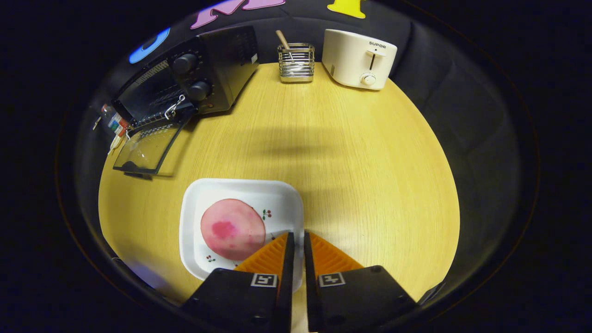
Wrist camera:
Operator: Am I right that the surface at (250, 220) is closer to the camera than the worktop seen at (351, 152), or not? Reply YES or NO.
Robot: YES
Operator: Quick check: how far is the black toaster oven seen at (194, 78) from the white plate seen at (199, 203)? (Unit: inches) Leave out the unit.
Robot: 8.8
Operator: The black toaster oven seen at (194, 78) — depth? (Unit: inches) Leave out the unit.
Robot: 5.6
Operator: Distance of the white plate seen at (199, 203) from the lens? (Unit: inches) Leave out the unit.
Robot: 6.6
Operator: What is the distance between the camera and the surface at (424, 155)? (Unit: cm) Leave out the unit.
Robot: 21.9
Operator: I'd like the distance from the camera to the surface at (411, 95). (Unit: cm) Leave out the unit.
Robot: 47.3
